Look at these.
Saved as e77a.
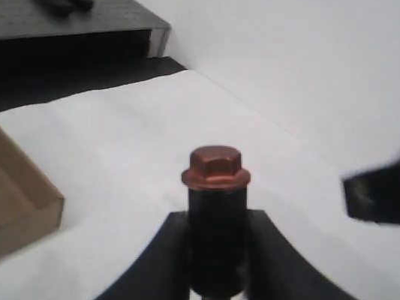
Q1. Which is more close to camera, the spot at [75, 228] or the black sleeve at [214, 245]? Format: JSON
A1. {"value": "black sleeve at [214, 245]"}

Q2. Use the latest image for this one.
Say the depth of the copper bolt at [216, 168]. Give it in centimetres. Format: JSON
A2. {"value_cm": 10.3}

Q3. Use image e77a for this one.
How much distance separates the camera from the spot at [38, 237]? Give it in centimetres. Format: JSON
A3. {"value_cm": 38.7}

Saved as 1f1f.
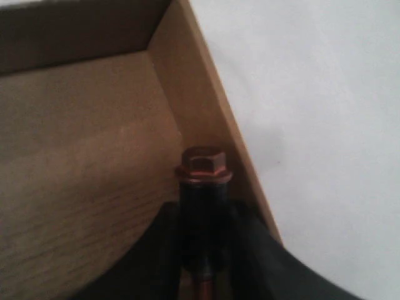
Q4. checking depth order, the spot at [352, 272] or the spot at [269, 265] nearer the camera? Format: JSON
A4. {"value": "spot at [269, 265]"}

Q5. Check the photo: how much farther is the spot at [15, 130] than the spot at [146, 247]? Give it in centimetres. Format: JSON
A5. {"value_cm": 6.8}

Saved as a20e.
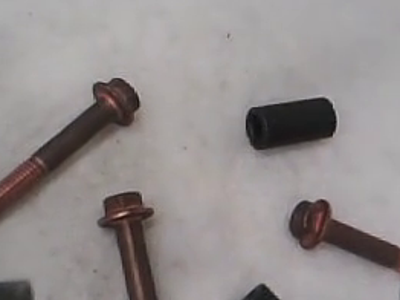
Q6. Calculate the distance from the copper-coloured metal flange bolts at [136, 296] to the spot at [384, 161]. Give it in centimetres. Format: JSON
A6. {"value_cm": 12.8}

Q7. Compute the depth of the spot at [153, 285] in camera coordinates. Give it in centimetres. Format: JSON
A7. {"value_cm": 26.8}

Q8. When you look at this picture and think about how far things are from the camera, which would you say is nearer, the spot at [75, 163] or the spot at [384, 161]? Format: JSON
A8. {"value": "spot at [75, 163]"}

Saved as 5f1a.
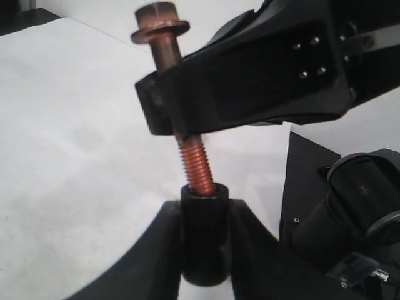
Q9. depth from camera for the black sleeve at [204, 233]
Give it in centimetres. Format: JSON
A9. {"value_cm": 10.5}

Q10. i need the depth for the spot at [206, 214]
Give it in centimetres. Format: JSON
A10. {"value_cm": 10.4}

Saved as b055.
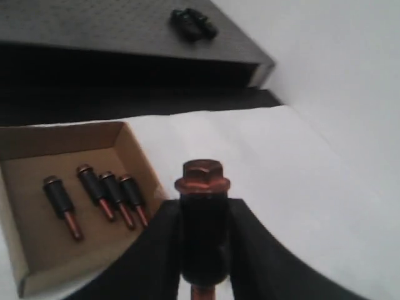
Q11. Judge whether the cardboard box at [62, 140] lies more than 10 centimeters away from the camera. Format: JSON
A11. {"value": true}

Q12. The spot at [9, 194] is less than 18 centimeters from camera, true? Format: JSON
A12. {"value": false}

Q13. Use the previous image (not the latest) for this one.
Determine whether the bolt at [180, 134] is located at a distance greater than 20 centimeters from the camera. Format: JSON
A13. {"value": false}

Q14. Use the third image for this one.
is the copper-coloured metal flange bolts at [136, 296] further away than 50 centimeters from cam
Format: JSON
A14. {"value": false}

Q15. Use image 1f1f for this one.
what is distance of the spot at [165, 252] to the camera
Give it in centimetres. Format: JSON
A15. {"value_cm": 8.0}

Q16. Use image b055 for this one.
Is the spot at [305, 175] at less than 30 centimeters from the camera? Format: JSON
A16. {"value": false}

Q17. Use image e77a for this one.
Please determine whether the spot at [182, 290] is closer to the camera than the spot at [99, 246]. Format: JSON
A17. {"value": true}

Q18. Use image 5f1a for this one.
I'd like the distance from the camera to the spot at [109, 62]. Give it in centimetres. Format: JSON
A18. {"value_cm": 64.2}

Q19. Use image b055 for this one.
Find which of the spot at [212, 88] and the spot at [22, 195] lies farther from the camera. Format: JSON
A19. {"value": "spot at [212, 88]"}

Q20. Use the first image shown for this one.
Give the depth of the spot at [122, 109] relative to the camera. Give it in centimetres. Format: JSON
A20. {"value_cm": 59.7}

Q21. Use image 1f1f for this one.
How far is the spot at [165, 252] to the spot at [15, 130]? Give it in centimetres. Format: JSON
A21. {"value_cm": 11.2}

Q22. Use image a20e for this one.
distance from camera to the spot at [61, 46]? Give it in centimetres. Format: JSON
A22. {"value_cm": 29.8}

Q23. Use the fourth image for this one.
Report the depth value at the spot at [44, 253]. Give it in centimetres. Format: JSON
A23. {"value_cm": 31.6}

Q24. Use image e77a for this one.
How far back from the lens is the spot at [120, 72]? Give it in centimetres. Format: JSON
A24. {"value_cm": 69.0}

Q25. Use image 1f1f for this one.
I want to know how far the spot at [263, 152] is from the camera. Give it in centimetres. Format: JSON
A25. {"value_cm": 20.5}

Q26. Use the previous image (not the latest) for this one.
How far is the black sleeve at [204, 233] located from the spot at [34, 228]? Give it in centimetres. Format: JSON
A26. {"value_cm": 29.6}

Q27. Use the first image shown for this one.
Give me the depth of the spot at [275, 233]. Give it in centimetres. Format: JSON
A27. {"value_cm": 9.9}

